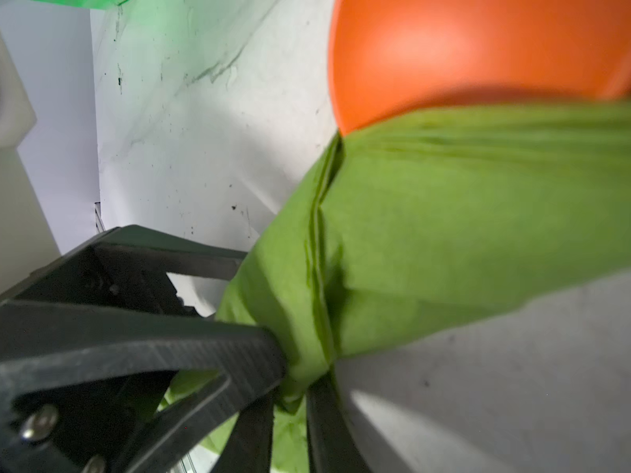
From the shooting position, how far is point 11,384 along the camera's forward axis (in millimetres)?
54

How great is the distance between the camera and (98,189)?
1.545ft

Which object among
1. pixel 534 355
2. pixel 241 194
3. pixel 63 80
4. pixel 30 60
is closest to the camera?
pixel 534 355

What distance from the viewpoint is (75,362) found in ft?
0.187

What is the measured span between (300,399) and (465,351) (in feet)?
0.162

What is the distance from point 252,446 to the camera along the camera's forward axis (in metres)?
0.061

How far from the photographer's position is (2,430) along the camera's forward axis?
58 millimetres

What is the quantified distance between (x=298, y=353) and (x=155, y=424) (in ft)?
0.177

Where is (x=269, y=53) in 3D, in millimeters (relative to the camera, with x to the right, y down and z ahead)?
(-17, -62, 92)

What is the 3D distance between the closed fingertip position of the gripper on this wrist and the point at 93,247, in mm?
88

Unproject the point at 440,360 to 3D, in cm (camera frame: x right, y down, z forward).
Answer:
(3.0, 2.8, 6.9)

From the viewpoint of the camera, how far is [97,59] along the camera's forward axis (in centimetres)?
32.3

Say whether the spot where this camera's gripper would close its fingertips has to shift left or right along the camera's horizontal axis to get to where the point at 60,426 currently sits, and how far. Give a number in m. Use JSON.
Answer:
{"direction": "left", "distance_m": 0.058}

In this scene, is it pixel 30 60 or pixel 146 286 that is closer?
pixel 146 286

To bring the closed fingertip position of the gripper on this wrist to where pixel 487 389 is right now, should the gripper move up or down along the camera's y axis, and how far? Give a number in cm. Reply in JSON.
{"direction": "up", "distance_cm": 1.7}

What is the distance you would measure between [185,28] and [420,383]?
18.5cm

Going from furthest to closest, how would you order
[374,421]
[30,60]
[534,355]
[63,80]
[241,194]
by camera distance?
[63,80]
[30,60]
[241,194]
[374,421]
[534,355]

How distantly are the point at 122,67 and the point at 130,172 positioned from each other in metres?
0.093

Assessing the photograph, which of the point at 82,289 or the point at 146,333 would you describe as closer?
the point at 146,333

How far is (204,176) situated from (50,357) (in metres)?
0.103

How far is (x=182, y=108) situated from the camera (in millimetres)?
152

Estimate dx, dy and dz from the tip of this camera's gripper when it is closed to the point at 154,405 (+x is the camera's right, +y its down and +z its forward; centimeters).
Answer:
(-5.6, 1.8, 1.1)

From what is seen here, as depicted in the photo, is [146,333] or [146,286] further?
[146,286]

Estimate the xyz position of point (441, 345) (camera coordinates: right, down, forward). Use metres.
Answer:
(0.030, 0.024, 0.068)

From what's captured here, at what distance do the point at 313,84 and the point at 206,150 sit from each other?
0.080m

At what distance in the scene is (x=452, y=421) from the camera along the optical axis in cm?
6.9

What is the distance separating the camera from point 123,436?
0.262ft
